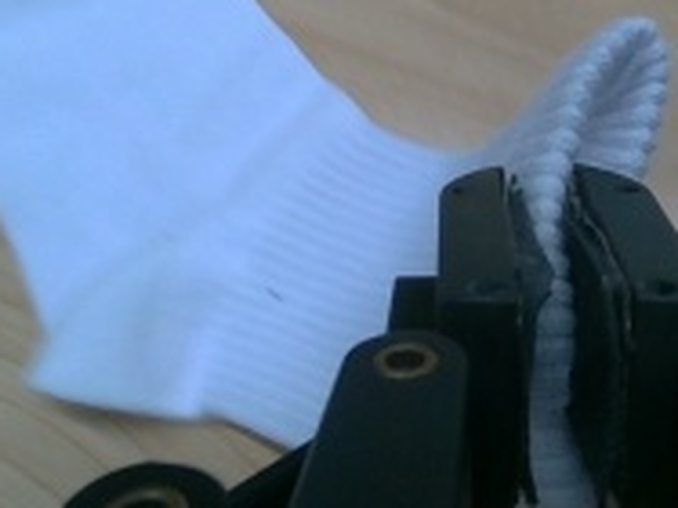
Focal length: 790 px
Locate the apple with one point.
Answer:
No apple in view.
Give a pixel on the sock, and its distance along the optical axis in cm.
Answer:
(121, 117), 20.6 cm
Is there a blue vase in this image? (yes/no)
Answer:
No.
